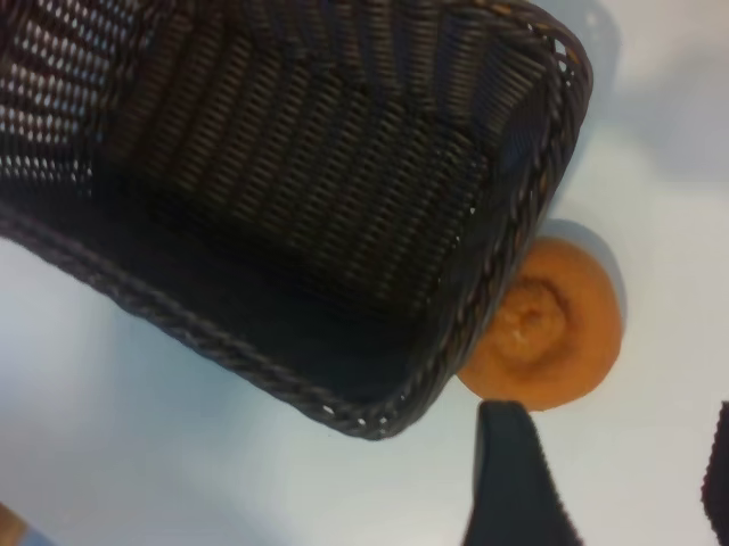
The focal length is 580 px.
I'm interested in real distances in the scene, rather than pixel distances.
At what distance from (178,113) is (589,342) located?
0.289 metres

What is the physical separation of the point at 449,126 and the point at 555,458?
206mm

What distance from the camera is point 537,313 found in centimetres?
30.6

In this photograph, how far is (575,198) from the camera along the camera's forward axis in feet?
1.171

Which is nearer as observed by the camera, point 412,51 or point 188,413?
point 412,51

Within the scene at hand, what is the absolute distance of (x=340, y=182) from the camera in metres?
0.366

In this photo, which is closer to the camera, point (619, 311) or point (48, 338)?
point (619, 311)

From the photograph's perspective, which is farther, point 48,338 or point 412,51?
point 48,338

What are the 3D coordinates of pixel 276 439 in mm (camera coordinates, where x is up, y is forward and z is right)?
(-117, 382, -60)

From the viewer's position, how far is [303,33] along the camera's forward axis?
13.74 inches

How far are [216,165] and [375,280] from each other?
0.417 feet

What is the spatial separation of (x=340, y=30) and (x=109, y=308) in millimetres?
251

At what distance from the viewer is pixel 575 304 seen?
12.32 inches

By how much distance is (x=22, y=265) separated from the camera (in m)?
0.436

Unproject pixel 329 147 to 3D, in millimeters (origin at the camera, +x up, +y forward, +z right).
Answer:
(71, 366, -24)

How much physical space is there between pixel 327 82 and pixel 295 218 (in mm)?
87

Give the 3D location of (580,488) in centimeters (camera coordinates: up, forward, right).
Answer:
(-13.1, 33.7, 12.1)

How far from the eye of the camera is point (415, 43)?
0.980ft

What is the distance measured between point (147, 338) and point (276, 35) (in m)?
0.222

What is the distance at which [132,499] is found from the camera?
400mm

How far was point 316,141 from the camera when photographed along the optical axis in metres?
0.368
